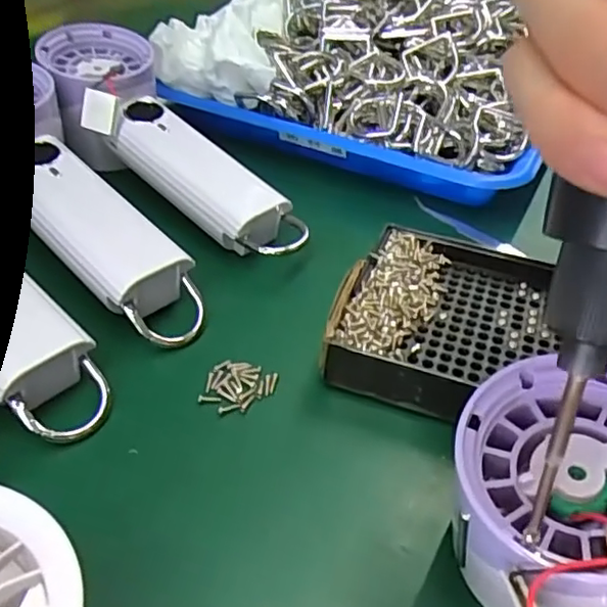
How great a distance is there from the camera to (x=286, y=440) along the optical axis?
0.239 meters

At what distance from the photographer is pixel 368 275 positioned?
0.273 metres

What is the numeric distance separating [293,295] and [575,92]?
0.676 feet

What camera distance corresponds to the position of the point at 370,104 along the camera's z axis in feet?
1.228

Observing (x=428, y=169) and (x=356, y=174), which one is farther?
(x=356, y=174)

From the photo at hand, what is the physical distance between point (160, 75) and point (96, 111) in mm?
83

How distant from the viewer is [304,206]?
350mm

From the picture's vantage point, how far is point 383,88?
0.378 meters

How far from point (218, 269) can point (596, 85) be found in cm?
22.2

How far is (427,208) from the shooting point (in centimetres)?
35.7

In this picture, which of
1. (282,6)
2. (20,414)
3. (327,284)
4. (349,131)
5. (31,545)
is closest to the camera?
(31,545)

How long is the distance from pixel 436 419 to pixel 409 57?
0.247m

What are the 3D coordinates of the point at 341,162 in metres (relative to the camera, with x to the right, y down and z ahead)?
(0.023, -0.083, 0.381)

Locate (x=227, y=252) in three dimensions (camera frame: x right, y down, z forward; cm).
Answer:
(-3.8, -2.5, 31.8)

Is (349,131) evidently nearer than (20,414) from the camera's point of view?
No

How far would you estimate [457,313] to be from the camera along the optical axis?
0.272 metres

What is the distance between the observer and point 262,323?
29.2cm

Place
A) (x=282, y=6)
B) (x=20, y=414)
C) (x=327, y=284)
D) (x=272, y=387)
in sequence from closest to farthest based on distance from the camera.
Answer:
(x=20, y=414)
(x=272, y=387)
(x=327, y=284)
(x=282, y=6)

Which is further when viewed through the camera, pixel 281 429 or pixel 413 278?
pixel 413 278

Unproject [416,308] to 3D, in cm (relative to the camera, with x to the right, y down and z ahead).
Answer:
(4.7, 0.2, 26.9)

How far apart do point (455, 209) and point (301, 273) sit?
98 mm

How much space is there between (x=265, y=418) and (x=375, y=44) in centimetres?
27.4

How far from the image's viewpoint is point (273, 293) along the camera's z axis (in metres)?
0.309
